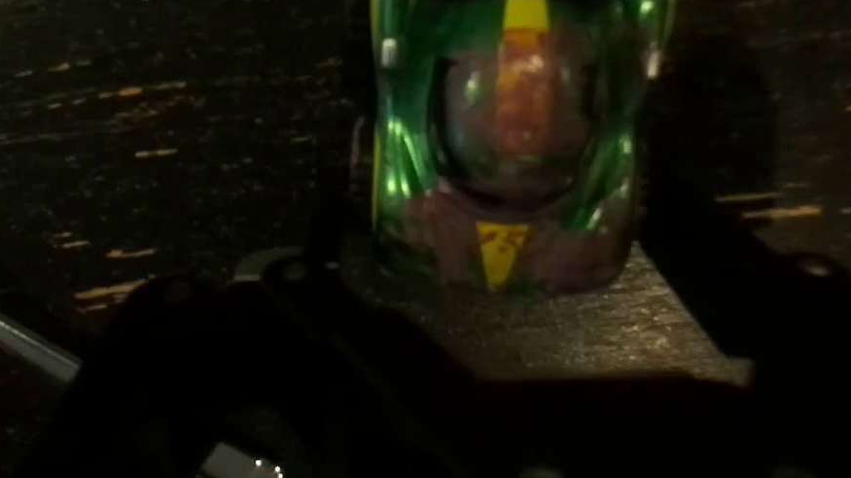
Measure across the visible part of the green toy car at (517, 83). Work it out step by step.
Actual size ≈ 4.8 cm
Edge pixels: (376, 81), (644, 85)
Size in pixels = sqrt((644 - 376)^2 + (85 - 81)^2) = 268 px
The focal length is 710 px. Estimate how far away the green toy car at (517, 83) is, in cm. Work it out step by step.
Distance from the camera = focal length * actual size / size in pixels = 710 * 4.8 / 268 = 12.7 cm
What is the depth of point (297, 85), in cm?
16.8
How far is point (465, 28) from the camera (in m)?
0.124
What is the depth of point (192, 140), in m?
0.172
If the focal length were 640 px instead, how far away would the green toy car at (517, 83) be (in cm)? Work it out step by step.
Distance from the camera = focal length * actual size / size in pixels = 640 * 4.8 / 268 = 11.5 cm
